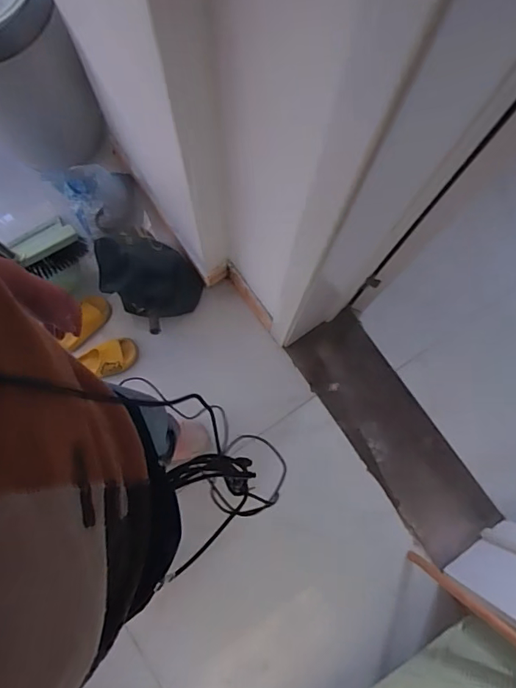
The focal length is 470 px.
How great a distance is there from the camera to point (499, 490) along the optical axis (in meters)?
1.418

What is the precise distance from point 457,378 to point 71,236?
3.949 feet

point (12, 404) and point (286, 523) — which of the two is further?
point (286, 523)

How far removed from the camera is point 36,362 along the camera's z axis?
30.9 centimetres

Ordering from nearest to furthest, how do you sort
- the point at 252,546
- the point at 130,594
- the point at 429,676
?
the point at 130,594 → the point at 429,676 → the point at 252,546

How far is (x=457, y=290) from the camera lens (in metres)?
1.475

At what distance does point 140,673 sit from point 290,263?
113.4cm

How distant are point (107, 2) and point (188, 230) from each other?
1.747 ft

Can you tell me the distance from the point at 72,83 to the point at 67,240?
1.368ft

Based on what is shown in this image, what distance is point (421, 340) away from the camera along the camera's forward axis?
1.468 metres

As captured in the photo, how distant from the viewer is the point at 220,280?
4.618 ft

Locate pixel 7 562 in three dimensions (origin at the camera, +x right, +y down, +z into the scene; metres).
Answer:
(-0.127, 0.110, 0.239)

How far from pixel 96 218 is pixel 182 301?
1.182 feet

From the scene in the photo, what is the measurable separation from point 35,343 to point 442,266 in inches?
53.73

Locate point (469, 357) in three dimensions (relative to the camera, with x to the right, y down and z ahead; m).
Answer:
(0.668, 0.043, 1.493)

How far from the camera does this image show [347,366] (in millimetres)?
1408

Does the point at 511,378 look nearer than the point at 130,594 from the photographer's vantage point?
No

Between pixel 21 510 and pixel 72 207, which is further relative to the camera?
pixel 72 207

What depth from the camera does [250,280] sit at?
1276 millimetres

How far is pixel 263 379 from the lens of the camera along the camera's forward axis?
1.414m

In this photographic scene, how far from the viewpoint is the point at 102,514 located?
1.073 feet

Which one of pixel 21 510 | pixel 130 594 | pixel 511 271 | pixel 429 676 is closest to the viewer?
pixel 21 510

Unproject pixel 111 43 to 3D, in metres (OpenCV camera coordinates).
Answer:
(-0.323, -0.666, 1.021)
